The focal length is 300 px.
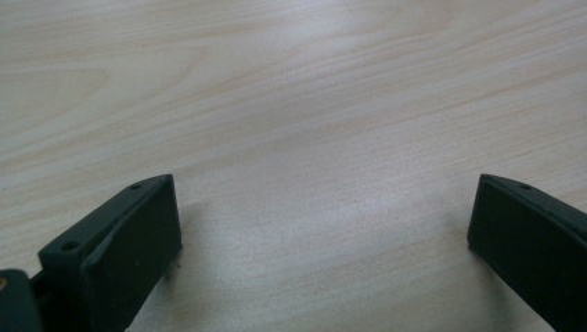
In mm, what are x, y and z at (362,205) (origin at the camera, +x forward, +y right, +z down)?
(109, 25, 14)

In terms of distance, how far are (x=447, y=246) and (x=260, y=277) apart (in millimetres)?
64

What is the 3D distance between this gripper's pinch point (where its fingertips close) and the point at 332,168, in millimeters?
9

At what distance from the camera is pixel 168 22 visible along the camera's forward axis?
14.9 centimetres

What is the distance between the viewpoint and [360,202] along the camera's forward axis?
4.30 inches

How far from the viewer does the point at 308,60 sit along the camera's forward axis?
0.453 ft

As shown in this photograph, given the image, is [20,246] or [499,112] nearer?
[20,246]

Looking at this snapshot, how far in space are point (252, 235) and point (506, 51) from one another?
0.143 metres

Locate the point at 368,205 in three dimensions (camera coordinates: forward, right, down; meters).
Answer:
(0.109, 0.027, 0.014)

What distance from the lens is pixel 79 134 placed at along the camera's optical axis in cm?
12.1

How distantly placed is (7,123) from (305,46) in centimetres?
13.1

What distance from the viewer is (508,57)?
0.456ft

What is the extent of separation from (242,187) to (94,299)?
6.1 centimetres

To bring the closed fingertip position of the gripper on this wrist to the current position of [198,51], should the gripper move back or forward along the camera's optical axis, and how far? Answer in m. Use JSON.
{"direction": "forward", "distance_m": 0.027}

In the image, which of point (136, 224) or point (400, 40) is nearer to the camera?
point (136, 224)

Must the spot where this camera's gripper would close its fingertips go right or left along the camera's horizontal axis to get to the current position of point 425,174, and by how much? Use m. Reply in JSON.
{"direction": "right", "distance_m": 0.040}

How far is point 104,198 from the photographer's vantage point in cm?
10.9

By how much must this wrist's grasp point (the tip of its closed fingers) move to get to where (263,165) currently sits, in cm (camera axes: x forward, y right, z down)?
(0.1, -2.1, -0.8)

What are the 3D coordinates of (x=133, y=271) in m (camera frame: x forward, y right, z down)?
(0.066, -0.035, 0.023)

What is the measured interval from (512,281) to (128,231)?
0.092m

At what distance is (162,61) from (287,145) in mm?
73

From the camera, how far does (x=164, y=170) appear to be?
114mm

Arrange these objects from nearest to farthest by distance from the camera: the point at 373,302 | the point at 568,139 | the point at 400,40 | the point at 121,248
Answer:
the point at 121,248 → the point at 373,302 → the point at 568,139 → the point at 400,40

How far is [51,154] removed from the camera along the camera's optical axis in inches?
4.60

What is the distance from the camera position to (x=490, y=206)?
7.9 cm

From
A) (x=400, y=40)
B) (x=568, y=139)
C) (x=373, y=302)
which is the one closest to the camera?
(x=373, y=302)

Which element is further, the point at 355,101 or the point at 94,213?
the point at 355,101
